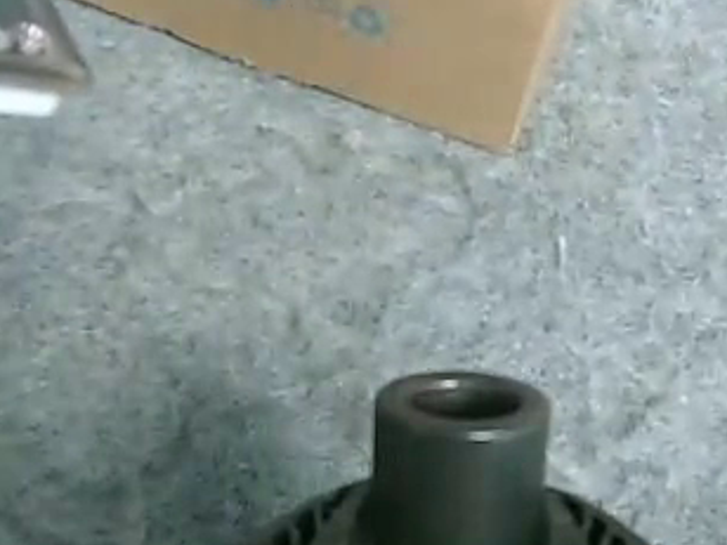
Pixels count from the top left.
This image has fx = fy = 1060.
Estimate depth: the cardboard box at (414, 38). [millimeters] 231 millimeters
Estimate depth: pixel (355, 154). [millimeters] 244 millimeters
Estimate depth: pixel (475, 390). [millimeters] 125 millimeters
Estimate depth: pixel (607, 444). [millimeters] 203 millimeters
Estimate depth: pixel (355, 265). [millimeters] 225 millimeters
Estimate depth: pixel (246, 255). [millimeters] 224 millimeters
